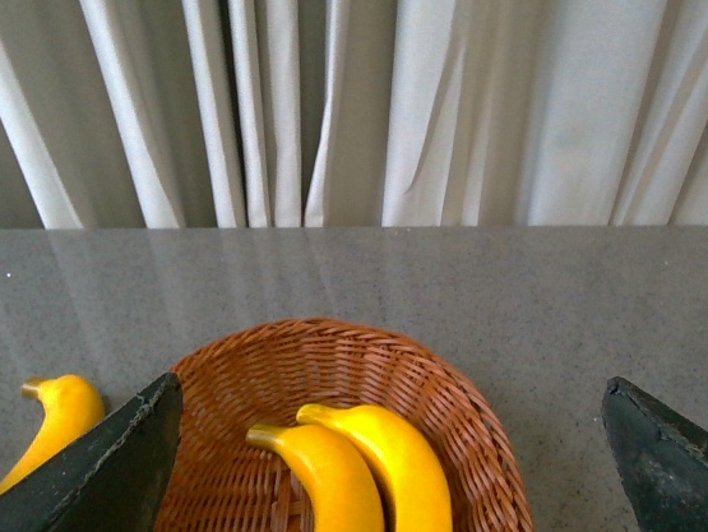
> I want to know how far pixel [500, 236] is from the camera. Answer in millimetres. Tell me briefly.
The image puts pixel [500, 236] at a depth of 637 mm.
> I'm wondering how far pixel [607, 288] is from pixel [323, 283]. Answer in millimetres. Answer in a sentence.
The segment joining pixel [323, 283] and pixel [607, 288] has a length of 302 mm.
> How far are pixel [417, 454] and pixel [702, 516] from each other in millimetres? Answer in a sentence.
The actual distance between pixel [417, 454] and pixel [702, 516] is close to 241 mm.
> Depth reading at pixel [323, 283] in millimetres? Tell me briefly.
The distance from the camera to pixel [323, 283] is 553 mm.
